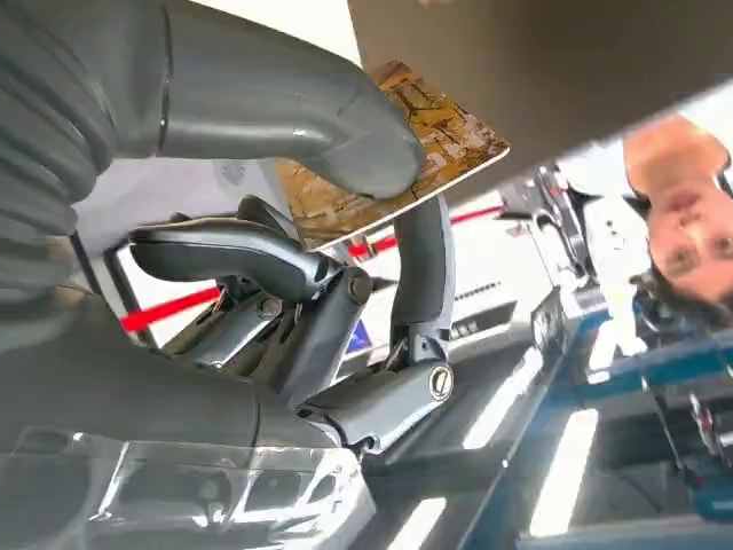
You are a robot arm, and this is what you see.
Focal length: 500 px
Of point (526, 48) and point (631, 56), which one is farther from the camera? Point (526, 48) lies farther out.
How far off is point (154, 212) from whoever took this picture? Round it. Around 322 centimetres.
Estimate how far from the lens point (488, 46) is. Round it. Looks like 30 centimetres.
What's the depth to point (518, 80)? Round it. Depth: 29 centimetres.
how far away is point (526, 48) from point (521, 112)
Round it. About 4 centimetres.
What's the camera's distance to point (619, 26)? Round it. It's roughly 25 centimetres from the lens.
Given 50 centimetres, is point (521, 112) nearer the camera than that? yes
